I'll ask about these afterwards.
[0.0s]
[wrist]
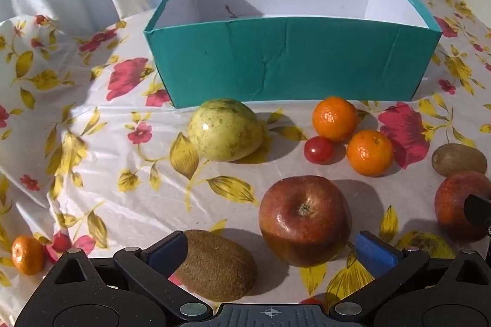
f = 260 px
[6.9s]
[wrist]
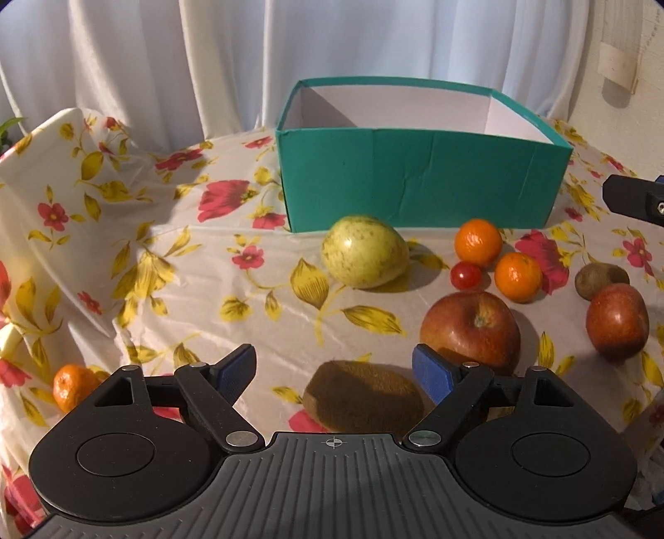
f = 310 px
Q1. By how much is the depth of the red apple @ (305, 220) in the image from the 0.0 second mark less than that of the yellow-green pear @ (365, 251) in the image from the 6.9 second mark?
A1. 4.7 centimetres

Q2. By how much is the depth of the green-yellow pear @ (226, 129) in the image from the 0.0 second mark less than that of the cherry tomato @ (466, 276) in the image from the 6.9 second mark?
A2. 3.3 centimetres

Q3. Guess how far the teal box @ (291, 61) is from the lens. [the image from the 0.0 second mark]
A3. 23.2 centimetres

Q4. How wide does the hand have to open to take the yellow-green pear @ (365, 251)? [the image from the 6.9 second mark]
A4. 6.5 centimetres

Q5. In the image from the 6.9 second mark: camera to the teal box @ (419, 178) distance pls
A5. 25.5 centimetres

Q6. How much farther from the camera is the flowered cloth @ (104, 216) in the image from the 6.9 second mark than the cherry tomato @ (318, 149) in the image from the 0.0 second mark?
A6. 8.3 centimetres

